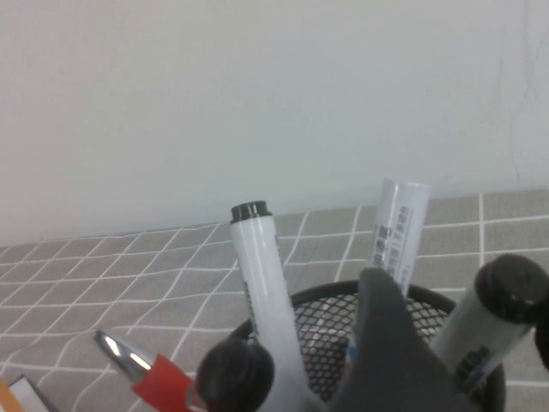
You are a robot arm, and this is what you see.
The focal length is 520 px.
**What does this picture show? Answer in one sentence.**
It shows a close view of white markers in a black mesh holder, with dark blurry shapes in front and grey tiles and a pale wall behind.

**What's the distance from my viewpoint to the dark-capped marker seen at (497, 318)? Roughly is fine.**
0.11 m

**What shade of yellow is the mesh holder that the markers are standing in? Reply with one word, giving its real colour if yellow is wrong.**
Black

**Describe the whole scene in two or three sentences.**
A black mesh holder with several white markers stands in front of a grey tiled surface with light grout lines, below a plain pale wall. A red object with a shiny silver end leans out to the left, and part of an orange and white item shows at the lower left edge. Dark, blurry shapes in the foreground hide part of the holder.

